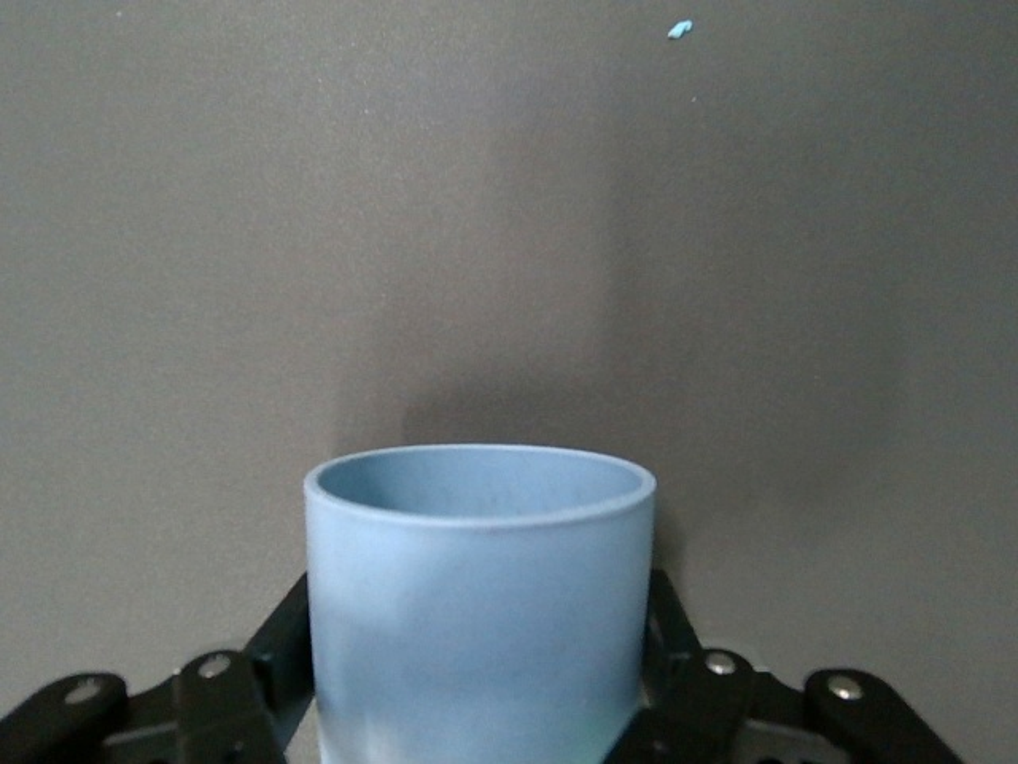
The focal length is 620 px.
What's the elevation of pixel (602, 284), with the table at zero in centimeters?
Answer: It's 0 cm up.
